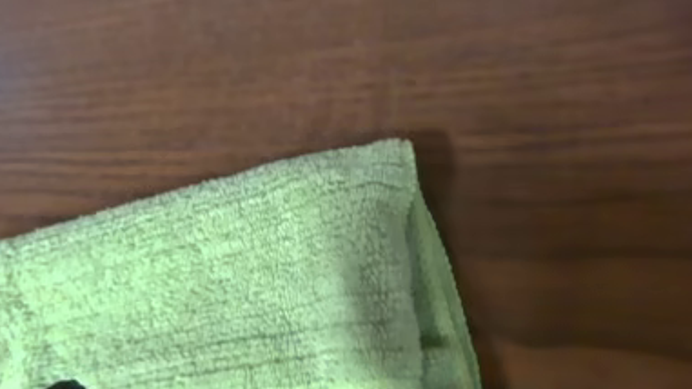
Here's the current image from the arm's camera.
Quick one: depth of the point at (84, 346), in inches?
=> about 7.5 inches
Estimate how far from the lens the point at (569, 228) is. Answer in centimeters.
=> about 18.2 centimeters
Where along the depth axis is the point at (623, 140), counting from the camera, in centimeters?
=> about 18.7 centimeters
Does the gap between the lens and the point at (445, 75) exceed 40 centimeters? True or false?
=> false
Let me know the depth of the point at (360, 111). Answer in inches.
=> about 8.4 inches
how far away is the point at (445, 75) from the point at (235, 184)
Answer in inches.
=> about 3.2 inches
